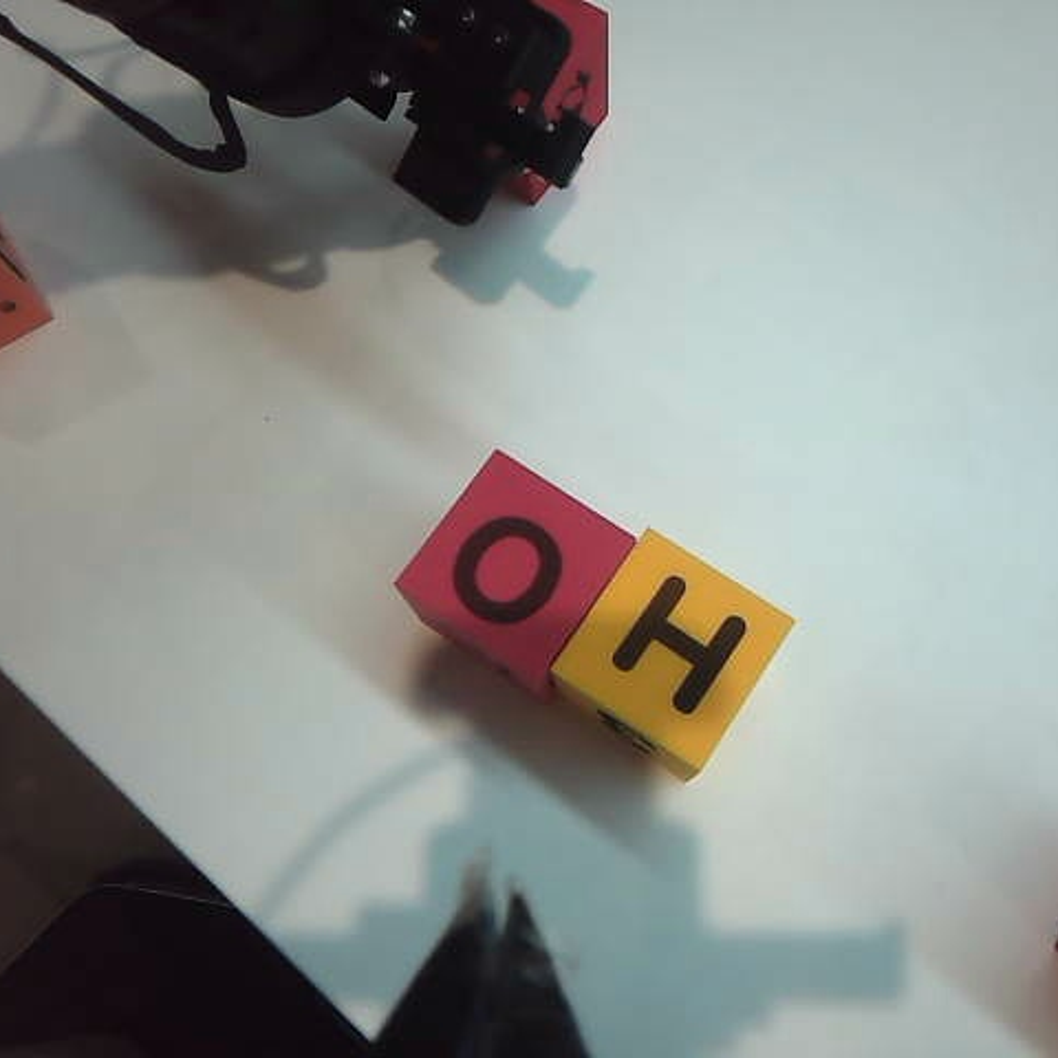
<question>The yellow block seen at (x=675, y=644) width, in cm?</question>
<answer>4.8 cm, roughly.</answer>
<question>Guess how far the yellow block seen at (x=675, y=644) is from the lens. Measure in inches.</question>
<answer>Maybe 10.9 in.</answer>
